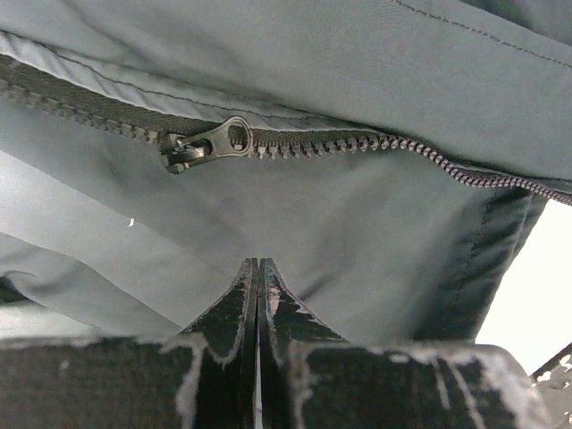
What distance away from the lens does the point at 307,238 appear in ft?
0.582

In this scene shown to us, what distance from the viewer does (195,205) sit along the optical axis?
16.1 centimetres

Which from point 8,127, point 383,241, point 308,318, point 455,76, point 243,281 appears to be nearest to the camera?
point 308,318

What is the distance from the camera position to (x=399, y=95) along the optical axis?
0.154 metres

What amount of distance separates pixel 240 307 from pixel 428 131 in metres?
0.115

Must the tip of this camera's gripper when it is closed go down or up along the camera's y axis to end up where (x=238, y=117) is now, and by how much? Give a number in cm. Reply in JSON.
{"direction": "up", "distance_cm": 5.3}

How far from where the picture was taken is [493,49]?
0.514 feet

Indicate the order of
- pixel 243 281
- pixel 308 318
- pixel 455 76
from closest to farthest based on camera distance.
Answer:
pixel 308 318 < pixel 243 281 < pixel 455 76

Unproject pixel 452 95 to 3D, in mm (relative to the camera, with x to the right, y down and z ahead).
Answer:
(67, -48, 159)

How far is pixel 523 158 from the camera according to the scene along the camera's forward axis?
183 mm

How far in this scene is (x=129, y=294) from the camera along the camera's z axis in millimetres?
172

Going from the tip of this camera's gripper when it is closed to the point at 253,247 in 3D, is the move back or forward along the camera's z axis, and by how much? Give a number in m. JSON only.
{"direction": "forward", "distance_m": 0.024}

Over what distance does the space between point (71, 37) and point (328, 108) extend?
93mm

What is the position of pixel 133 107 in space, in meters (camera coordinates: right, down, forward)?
(-0.051, -0.036, 0.126)

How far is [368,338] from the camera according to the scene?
0.199m

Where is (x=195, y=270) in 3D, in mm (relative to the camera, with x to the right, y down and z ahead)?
(-41, 25, 171)

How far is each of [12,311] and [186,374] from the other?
179 mm

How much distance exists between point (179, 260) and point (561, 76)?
182 millimetres

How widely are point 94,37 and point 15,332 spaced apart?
0.447 feet

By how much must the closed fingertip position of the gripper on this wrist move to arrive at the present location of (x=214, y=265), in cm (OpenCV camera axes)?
(-2.2, 0.4, 2.3)

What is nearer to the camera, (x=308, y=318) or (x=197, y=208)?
(x=308, y=318)

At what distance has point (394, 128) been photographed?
159 millimetres

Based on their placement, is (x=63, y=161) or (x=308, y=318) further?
(x=63, y=161)

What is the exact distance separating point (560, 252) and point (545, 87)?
119mm

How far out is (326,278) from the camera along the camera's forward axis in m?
0.185

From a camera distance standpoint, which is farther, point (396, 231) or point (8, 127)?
point (396, 231)

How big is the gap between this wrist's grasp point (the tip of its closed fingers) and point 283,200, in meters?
0.034
